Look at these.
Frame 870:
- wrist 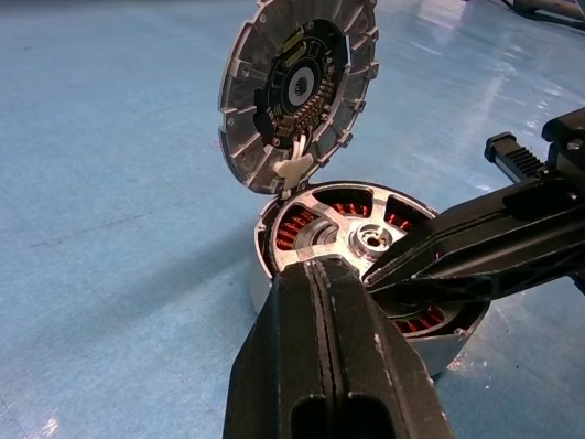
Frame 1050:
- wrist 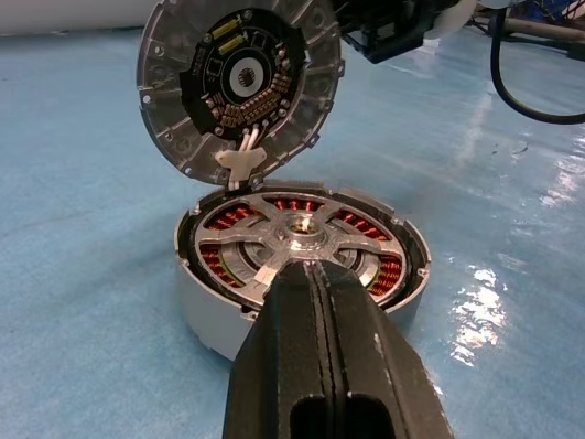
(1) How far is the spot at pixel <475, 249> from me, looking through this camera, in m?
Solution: 0.243
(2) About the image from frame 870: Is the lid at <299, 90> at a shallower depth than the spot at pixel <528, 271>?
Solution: no
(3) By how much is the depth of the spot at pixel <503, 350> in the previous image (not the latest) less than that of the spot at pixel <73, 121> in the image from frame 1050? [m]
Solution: 0.120
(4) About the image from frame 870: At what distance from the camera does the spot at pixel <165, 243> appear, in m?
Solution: 0.207
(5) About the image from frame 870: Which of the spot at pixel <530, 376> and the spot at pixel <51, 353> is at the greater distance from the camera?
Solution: spot at pixel <530, 376>
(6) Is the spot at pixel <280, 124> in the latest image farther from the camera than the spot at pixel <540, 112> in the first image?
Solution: no
